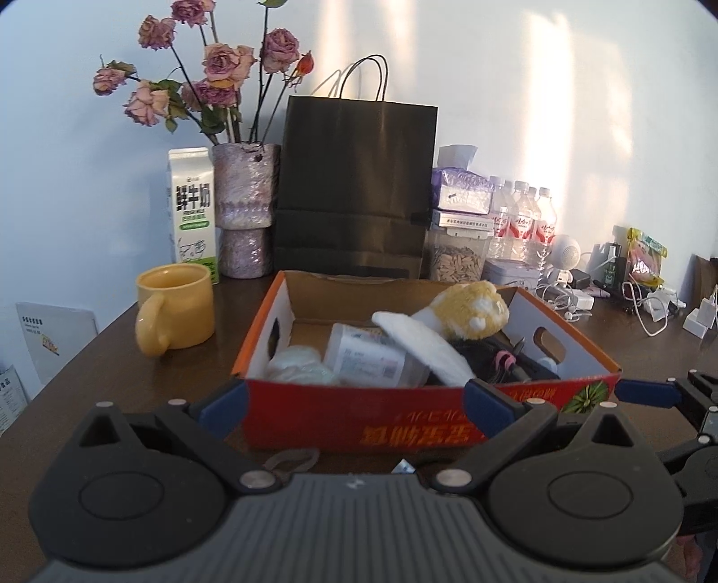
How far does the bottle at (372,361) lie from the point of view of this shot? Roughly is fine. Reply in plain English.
I'd say 27 centimeters.
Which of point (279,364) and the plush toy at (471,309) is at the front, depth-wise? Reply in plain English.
Looks like point (279,364).
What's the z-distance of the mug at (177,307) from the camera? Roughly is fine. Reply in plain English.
Estimated at 33 centimeters.
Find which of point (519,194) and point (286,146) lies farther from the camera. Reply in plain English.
The more distant is point (519,194).
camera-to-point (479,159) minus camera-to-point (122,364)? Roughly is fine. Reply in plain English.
My estimate is 32 centimeters.
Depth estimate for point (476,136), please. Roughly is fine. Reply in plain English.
Close to 60 centimeters.
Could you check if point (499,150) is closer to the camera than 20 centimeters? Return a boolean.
False
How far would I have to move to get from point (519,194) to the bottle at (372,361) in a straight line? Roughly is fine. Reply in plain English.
Close to 56 centimeters.
